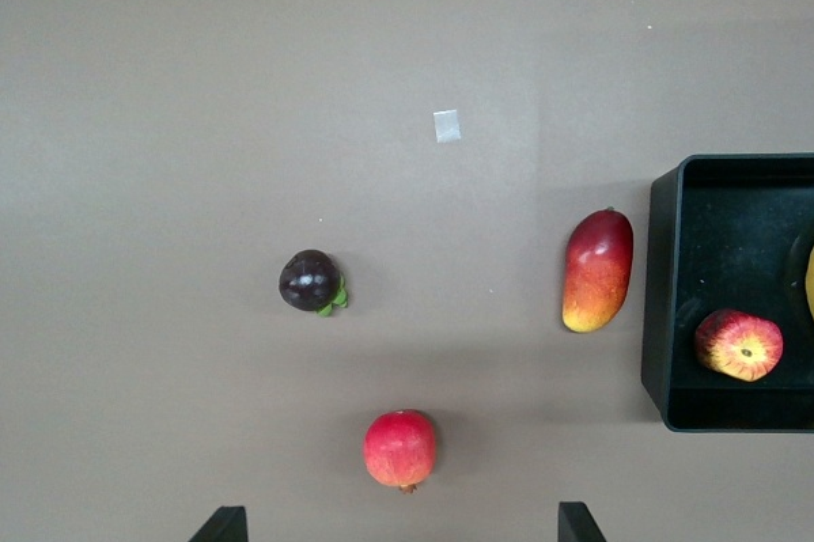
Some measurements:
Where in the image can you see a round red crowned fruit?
<398, 448>
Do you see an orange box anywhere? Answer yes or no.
no
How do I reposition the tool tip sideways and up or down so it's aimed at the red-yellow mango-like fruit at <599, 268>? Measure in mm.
160 mm to the right, then 79 mm up
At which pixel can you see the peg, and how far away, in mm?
not found
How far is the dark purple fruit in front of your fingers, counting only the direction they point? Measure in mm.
357 mm
